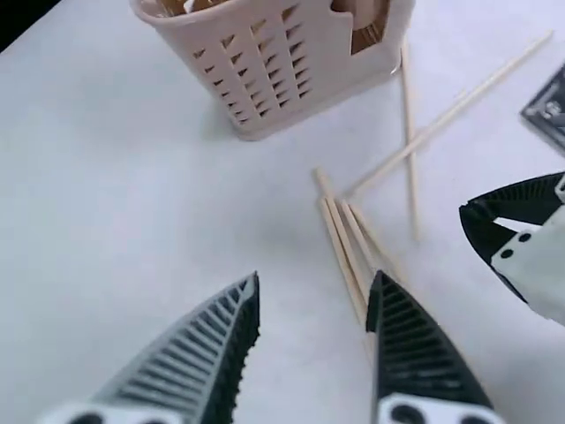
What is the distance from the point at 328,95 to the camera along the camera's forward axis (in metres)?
0.311

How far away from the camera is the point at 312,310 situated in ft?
0.979

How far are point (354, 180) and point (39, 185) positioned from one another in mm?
270

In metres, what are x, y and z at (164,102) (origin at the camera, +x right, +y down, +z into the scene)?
(-0.100, -0.094, 0.339)

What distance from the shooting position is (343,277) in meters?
0.298

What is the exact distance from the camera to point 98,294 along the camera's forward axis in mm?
326

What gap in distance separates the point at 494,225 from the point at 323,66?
140 millimetres

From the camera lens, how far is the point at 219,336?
0.100 m

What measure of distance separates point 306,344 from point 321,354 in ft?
0.043

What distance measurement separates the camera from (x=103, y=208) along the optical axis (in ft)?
1.099

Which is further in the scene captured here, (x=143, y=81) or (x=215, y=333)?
(x=143, y=81)

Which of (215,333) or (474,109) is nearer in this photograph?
(215,333)

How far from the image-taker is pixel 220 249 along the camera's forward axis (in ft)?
1.034

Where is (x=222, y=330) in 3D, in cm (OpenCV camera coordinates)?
(-1.5, 3.0, 10.2)

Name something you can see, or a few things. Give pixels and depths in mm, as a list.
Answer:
- basket (282, 62): 228 mm

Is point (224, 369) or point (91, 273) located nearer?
point (224, 369)

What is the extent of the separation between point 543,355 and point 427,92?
0.204 meters

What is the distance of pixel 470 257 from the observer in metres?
0.287
